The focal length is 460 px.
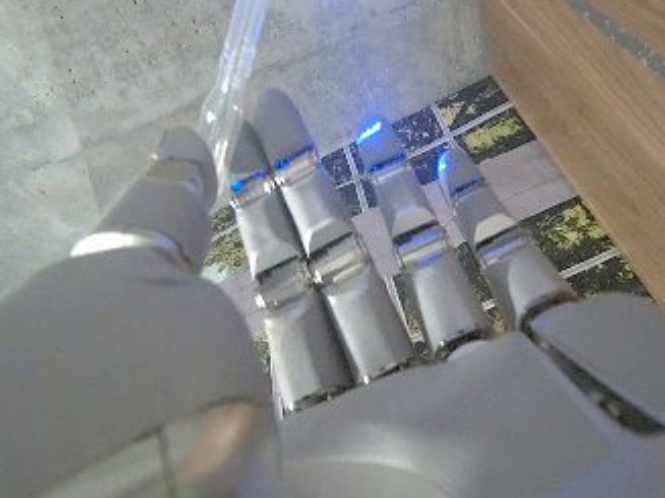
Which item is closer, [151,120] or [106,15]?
[106,15]

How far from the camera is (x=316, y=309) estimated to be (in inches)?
4.94

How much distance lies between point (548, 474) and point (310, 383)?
6.9 centimetres

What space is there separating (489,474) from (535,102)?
0.742 meters

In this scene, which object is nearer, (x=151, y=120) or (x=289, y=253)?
(x=289, y=253)

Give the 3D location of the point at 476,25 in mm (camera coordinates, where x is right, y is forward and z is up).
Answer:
(279, 859, 392)

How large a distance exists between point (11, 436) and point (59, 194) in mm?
1088

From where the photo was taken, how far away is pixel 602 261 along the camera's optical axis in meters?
0.566

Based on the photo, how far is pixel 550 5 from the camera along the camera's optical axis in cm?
54.8

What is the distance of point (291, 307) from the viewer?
0.126m

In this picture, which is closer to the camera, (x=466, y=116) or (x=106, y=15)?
(x=106, y=15)

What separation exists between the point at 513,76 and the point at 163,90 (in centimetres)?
62.8

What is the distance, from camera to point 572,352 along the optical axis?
0.072 meters

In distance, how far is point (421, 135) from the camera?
0.902m

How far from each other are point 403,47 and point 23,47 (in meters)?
0.646

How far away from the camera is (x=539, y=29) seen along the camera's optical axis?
0.597 metres

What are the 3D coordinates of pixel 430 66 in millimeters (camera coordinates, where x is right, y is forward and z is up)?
(199, 904, 334)

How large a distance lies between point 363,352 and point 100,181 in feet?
3.288

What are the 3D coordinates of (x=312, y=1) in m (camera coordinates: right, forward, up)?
(-0.031, 0.819, 0.398)

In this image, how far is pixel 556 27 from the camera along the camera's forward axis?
55.0 cm

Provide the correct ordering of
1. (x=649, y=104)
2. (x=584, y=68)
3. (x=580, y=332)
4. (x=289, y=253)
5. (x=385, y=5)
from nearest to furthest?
(x=580, y=332) → (x=289, y=253) → (x=649, y=104) → (x=584, y=68) → (x=385, y=5)

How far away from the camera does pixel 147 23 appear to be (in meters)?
0.810

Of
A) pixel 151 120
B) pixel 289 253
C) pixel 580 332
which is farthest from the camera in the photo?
pixel 151 120
